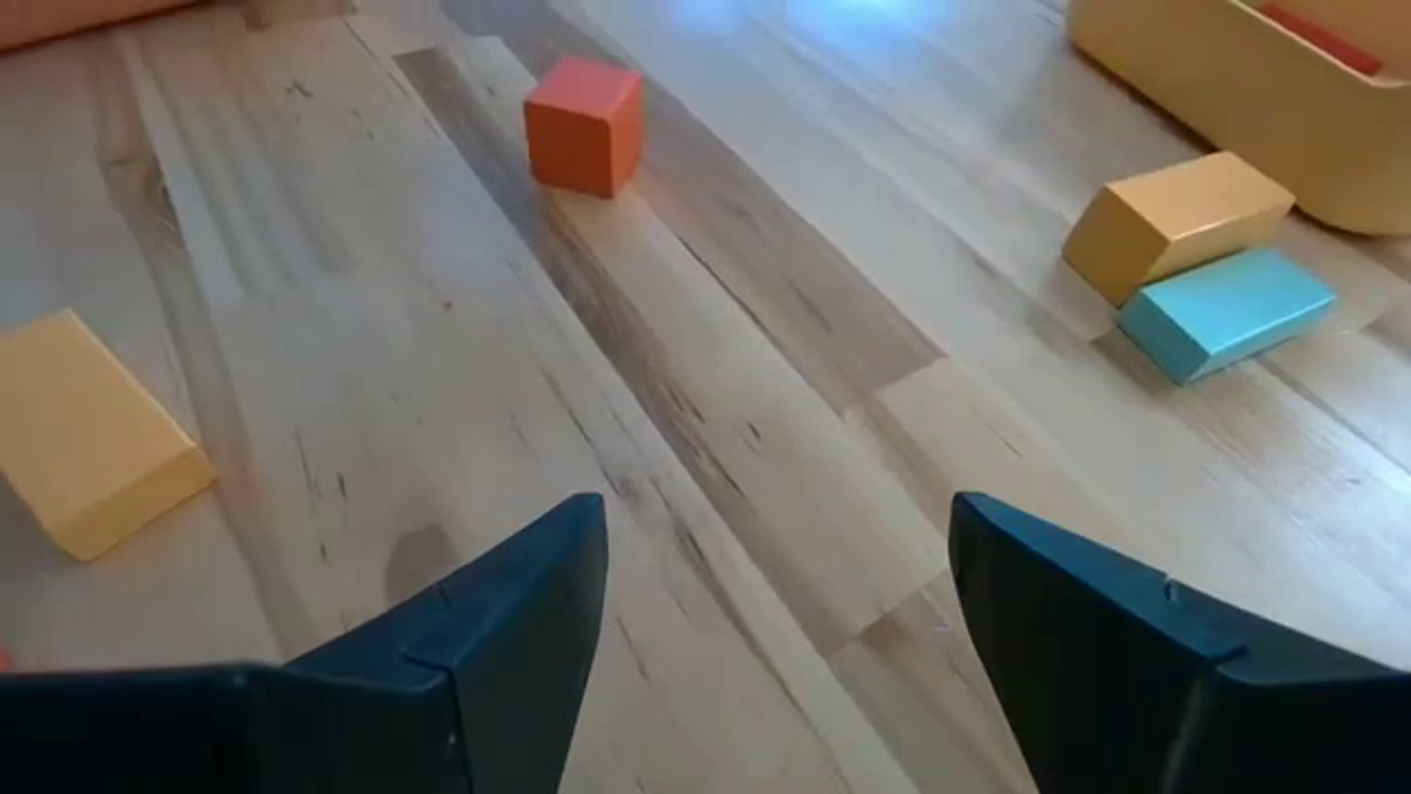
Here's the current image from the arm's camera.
Prompt: Edge to edge, how wide is the teal block located at (1229, 309)?
Response: 3.2 centimetres

Prompt: Of the yellow block located at (91, 451) and the teal block located at (1229, 309), which is a longer way from the camera?
Response: The teal block

Prompt: Calculate the distance from the orange block located at (1176, 217) to the yellow block located at (91, 451).
Response: 29.0 centimetres

